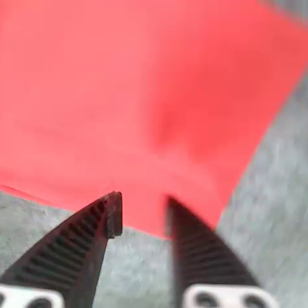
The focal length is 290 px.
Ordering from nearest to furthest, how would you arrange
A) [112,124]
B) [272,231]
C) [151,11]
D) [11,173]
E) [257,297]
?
1. [257,297]
2. [151,11]
3. [112,124]
4. [11,173]
5. [272,231]

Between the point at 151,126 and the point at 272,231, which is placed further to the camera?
the point at 272,231

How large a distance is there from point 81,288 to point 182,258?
0.102 ft

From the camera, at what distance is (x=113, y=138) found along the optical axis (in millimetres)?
173

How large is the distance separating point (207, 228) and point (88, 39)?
112 mm

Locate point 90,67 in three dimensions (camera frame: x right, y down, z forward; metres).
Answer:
(-0.035, -0.047, 0.156)

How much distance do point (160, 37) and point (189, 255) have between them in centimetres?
11.1

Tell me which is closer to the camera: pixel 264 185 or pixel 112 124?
pixel 112 124

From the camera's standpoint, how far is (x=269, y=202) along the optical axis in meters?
0.206

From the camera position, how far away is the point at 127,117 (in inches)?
6.53

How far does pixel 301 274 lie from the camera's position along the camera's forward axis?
0.242 metres

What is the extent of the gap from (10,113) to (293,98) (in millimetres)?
166

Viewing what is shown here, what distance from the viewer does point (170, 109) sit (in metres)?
0.165

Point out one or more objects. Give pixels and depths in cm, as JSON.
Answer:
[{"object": "red shirt", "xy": [111, 96], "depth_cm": 16.1}]

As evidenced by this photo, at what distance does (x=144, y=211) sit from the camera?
0.208m

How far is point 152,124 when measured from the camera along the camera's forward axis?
0.551 feet

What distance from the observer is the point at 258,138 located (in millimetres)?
181

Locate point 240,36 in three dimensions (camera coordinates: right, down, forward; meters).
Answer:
(0.046, -0.062, 0.154)
